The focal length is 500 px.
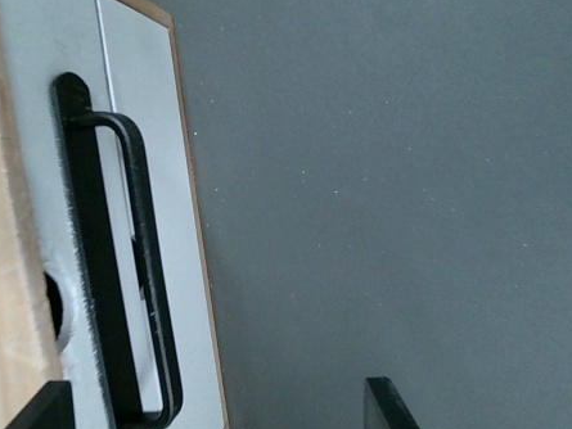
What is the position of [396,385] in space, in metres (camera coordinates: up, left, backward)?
(-0.134, -0.086, -0.392)

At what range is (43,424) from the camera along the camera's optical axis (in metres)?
0.125

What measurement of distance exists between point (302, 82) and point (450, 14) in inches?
4.34

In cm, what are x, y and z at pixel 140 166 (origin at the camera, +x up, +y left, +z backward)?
(2.3, 7.0, -23.7)

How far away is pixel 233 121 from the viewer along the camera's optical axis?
0.386m

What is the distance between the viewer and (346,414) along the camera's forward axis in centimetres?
40.3

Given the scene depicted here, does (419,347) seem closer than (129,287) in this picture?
No

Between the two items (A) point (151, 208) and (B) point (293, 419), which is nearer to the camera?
(A) point (151, 208)

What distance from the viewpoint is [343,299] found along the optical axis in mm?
391

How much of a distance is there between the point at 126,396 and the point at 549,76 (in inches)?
13.18

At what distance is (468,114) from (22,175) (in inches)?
11.40

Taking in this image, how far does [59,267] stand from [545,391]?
34.8 cm

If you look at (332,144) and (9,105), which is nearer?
(9,105)

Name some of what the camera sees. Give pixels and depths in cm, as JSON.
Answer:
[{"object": "black bar handle", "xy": [134, 244], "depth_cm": 24.5}]

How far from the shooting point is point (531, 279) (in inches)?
14.39

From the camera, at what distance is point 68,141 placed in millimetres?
230

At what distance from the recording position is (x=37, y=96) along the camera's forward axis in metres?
0.214

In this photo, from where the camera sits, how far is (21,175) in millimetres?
198
